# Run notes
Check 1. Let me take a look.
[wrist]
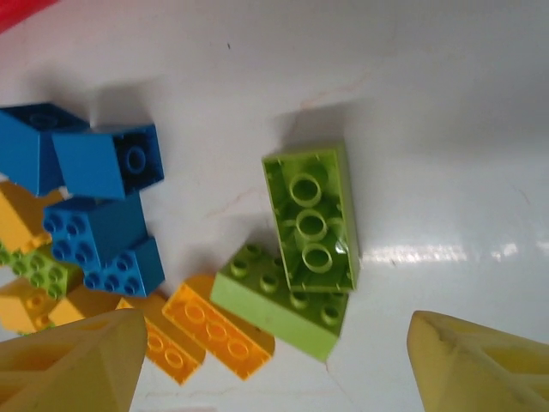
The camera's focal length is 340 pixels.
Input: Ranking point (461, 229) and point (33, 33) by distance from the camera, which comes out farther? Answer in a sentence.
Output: Ranking point (461, 229) and point (33, 33) by depth, the farther comes out as point (33, 33).
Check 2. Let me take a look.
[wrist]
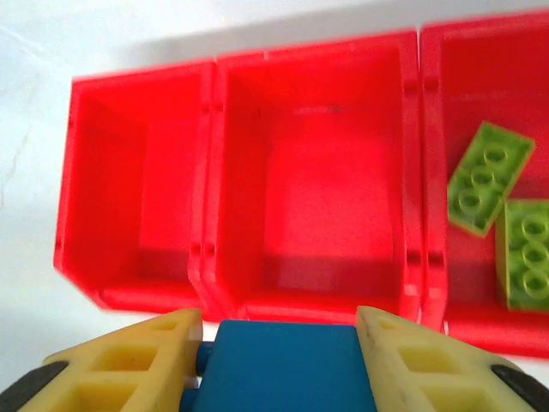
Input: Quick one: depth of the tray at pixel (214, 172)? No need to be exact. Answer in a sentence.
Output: In this image, the depth of the tray at pixel (214, 172) is roughly 8 inches.
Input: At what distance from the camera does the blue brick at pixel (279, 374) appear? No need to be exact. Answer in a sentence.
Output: The z-distance from the camera to the blue brick at pixel (279, 374) is 3 inches.
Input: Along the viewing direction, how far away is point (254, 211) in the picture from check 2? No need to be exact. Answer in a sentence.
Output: The depth of point (254, 211) in the picture from check 2 is 10 inches.
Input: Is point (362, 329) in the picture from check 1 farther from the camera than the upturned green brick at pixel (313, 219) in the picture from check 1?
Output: yes
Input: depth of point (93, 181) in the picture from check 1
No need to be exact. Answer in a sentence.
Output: Seen from the camera, point (93, 181) in the picture from check 1 lies at a depth of 7 inches.
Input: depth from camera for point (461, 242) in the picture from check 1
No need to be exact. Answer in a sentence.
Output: Seen from the camera, point (461, 242) in the picture from check 1 lies at a depth of 6 inches.
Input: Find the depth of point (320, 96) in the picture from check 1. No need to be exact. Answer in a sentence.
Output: The photo places point (320, 96) in the picture from check 1 at a depth of 6 inches.
